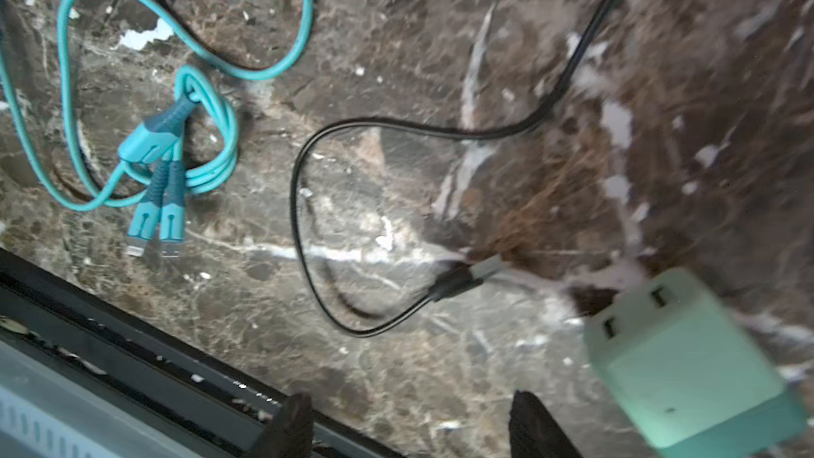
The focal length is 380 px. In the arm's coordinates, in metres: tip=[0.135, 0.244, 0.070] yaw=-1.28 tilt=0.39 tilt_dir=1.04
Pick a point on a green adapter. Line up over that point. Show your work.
Green adapter: pixel (698, 387)
Going straight down, the gripper lands at: (451, 300)
Error right in the picture ≈ 0.076 m
Error up in the picture ≈ -0.003 m
Picture right, in the arm's axes = (cos(yaw), sin(yaw)) = (cos(-1.28), sin(-1.28)) = (0.287, -0.958)
Picture up, in the arm's axes = (-sin(yaw), cos(yaw)) = (0.958, 0.287)
Move = error right × picture right + error up × picture up = 0.076 × (0.287, -0.958) + (-0.003) × (0.958, 0.287) = (0.019, -0.074) m
Goal = tip + move = (0.135, 0.244) + (0.019, -0.074) = (0.154, 0.170) m
Length of the move = √(0.019² + (-0.074)²) = 0.076 m
Lined up before the move (within 0.02 m)? 0.076 ≥ 0.02, so no
